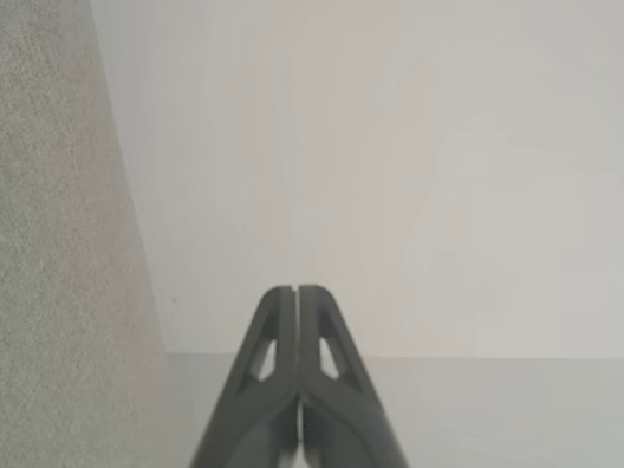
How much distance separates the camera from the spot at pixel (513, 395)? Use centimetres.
81.5 centimetres.
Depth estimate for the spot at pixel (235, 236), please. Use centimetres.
69.9 centimetres.
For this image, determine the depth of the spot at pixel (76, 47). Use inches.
13.3 inches.
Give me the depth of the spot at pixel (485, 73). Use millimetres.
590 millimetres.
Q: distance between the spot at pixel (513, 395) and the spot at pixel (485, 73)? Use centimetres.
46.5 centimetres.
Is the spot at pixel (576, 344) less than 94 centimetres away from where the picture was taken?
Yes.
